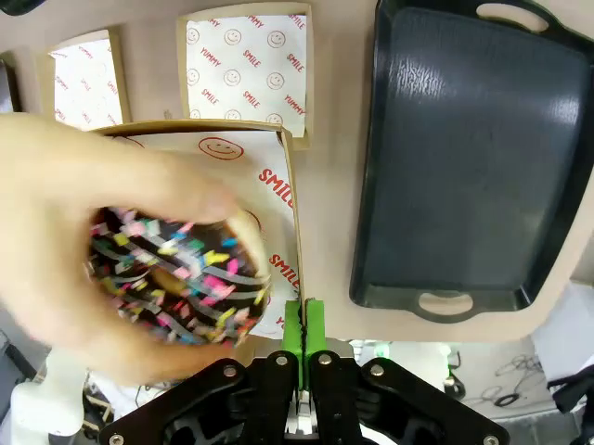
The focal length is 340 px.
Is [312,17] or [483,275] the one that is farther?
[483,275]

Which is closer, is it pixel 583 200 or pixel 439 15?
pixel 439 15

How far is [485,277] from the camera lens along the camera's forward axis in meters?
0.426

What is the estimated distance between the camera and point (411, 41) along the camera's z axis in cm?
27.9

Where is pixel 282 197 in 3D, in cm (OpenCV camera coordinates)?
(-0.7, -1.3, 13.1)

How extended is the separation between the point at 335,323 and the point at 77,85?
0.501 meters

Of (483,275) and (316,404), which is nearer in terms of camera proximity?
(316,404)

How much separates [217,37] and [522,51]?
0.315 metres

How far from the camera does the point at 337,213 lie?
1.312ft

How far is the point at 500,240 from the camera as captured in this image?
1.279 feet

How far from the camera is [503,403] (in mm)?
2158

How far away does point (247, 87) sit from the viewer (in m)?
0.324

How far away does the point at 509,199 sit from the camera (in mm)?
356

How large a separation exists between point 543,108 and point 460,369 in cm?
208.2

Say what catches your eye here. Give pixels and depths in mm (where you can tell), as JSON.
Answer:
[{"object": "raised box", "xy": [251, 152], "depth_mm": 123}, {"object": "dark sprinkled donut", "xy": [176, 278]}]

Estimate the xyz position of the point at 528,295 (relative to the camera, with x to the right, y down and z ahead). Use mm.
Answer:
(339, 97, 417)

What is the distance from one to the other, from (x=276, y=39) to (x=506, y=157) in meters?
0.279

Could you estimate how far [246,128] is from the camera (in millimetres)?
117
